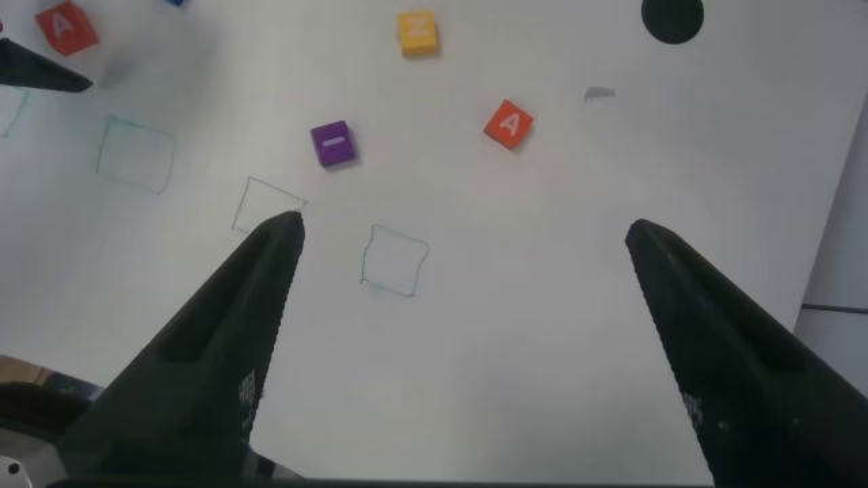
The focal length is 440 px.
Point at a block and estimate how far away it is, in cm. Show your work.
Pixel: (417, 25)
Endpoints: (399, 35), (435, 31)
Apparent size = √((435 − 399)² + (35 − 31)²) = 36 px
Physical size ≈ 3.0 cm
Depth = focal length × physical size ÷ apparent size = 440 × 3.0 ÷ 36 = 36.7 cm
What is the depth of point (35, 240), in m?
0.35
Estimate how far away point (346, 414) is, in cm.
36.6
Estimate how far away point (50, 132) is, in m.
0.36
